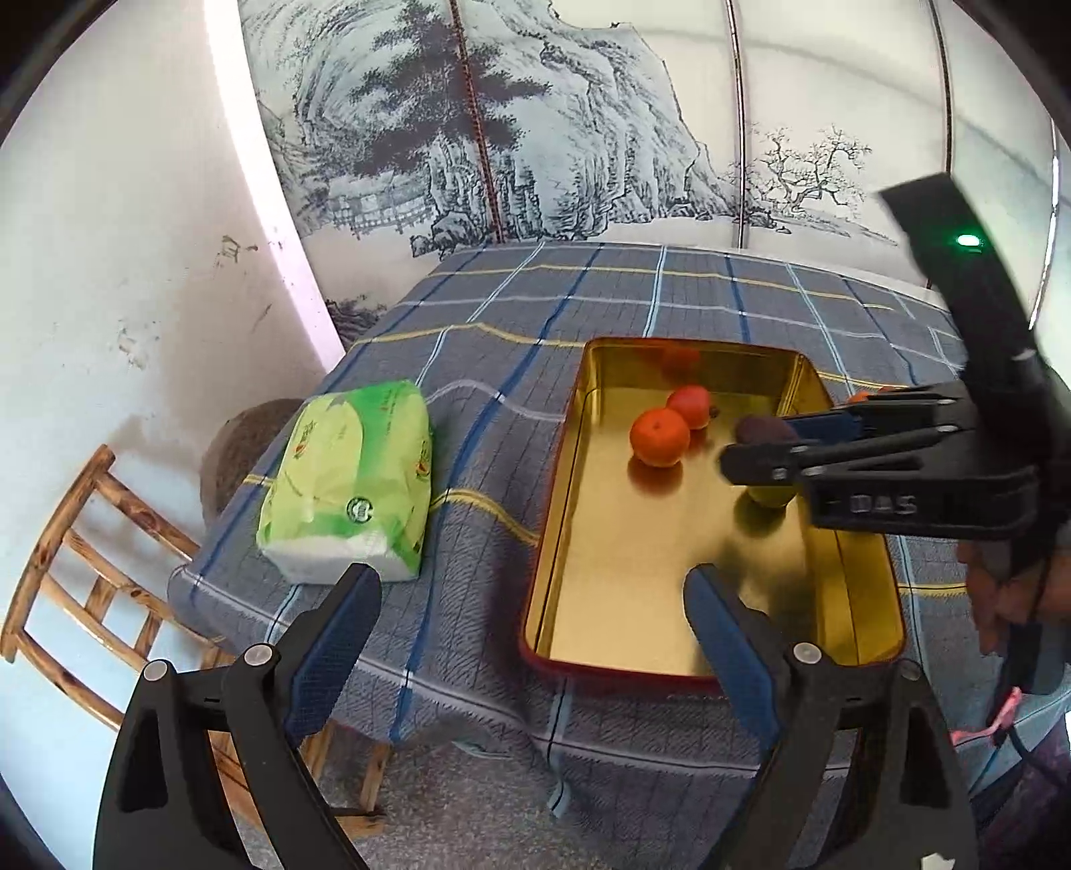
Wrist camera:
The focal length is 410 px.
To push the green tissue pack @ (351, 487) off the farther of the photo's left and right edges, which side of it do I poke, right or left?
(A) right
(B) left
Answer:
(B)
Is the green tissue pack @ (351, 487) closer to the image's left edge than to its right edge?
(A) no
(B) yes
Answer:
(B)
